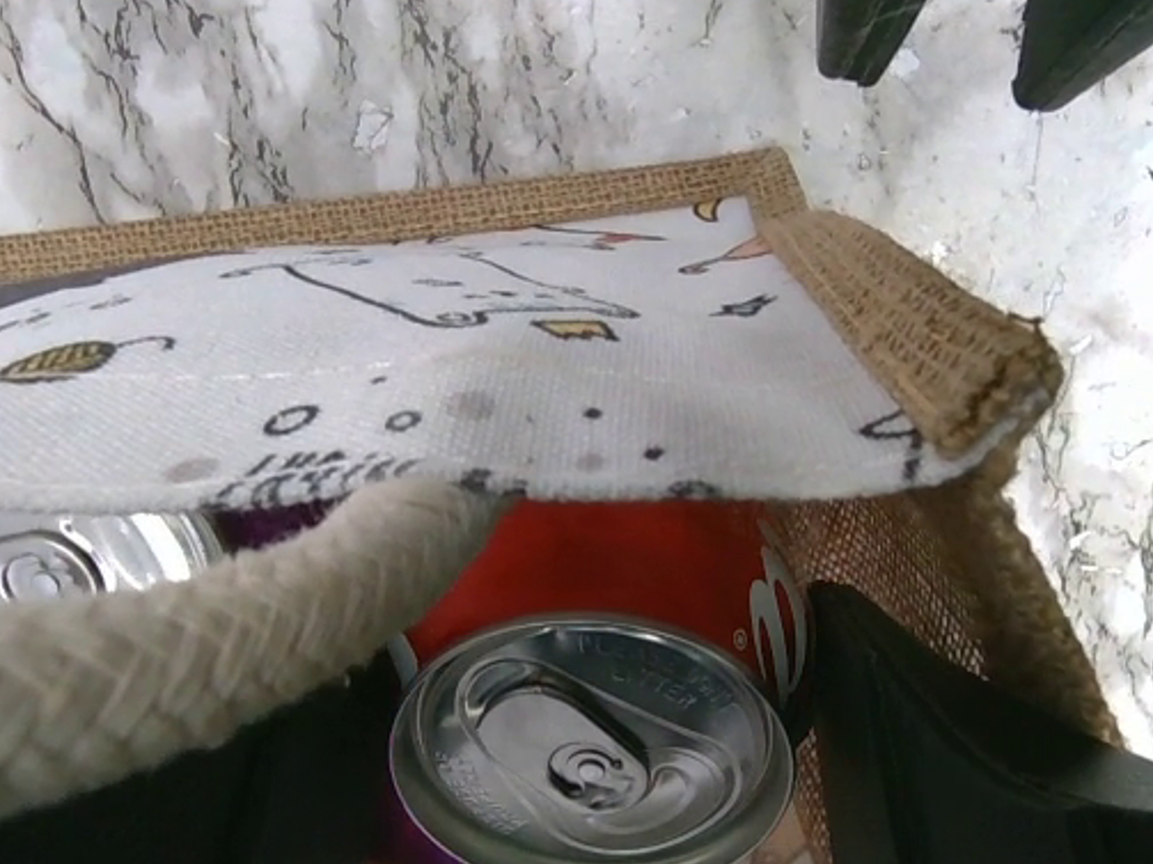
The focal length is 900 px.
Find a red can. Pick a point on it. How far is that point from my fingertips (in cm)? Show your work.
Where the fingertips would meet: at (606, 602), depth ≈ 14.9 cm
Red can: at (592, 743), depth ≈ 11.5 cm
Forward = object depth - fingertip depth = 11.5 - 14.9 = -3.4 cm
Right of the fingertips ≈ 0.0 cm
Down from the fingertips ≈ 1.4 cm
Straight-line distance = √(forward² + right² + down²) = √((-3.4)² + 0.0² + 1.4²) = 3.7 cm
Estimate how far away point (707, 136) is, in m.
0.21
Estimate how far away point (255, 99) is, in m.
0.20
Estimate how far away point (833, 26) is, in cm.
9.1
